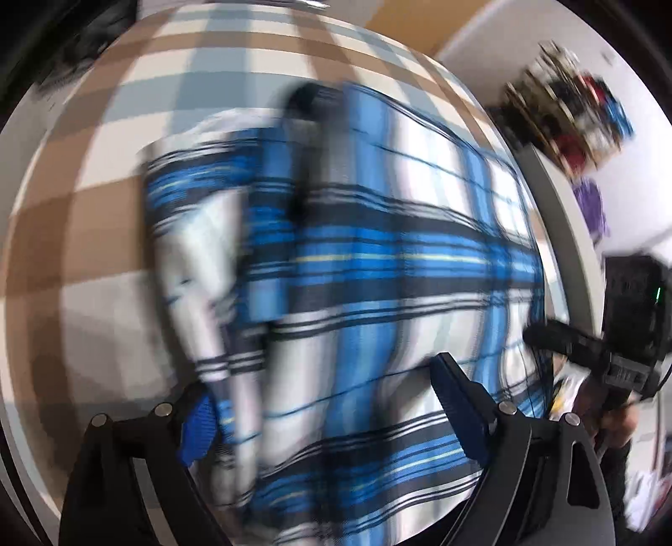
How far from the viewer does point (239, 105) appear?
0.145 m

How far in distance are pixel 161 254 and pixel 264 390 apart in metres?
0.070

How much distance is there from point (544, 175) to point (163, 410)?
621 mm

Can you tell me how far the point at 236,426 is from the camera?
0.287 ft

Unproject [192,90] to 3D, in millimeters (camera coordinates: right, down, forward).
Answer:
(-111, -152, 132)

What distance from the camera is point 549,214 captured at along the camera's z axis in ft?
1.217

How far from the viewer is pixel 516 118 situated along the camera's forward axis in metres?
1.004

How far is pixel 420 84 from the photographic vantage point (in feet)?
0.946

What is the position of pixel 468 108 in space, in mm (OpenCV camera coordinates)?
(245, -337, 352)

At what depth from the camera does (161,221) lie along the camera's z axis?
0.091 meters

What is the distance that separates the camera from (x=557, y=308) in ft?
0.993

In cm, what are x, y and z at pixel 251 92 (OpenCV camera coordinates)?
(-6.7, -15.4, 15.3)

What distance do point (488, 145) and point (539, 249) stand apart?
0.616ft

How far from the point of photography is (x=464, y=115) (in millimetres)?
324

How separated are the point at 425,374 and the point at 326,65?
0.300 meters

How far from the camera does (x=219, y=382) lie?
3.48 inches
